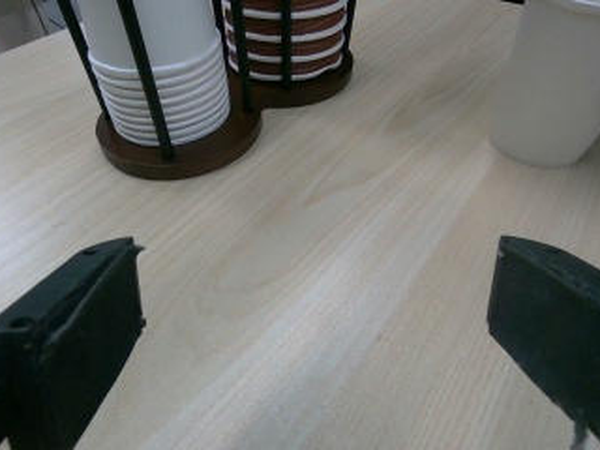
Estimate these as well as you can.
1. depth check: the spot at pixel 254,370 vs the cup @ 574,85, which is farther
cup @ 574,85
